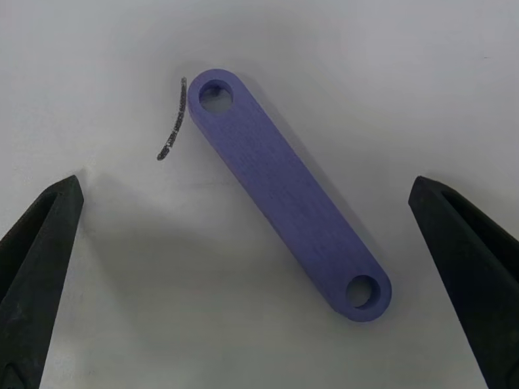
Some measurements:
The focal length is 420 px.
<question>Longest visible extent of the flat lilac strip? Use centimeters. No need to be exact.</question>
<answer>9 cm</answer>
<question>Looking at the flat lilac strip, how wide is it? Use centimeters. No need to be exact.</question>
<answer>2 cm</answer>
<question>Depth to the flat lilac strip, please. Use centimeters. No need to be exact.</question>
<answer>12 cm</answer>
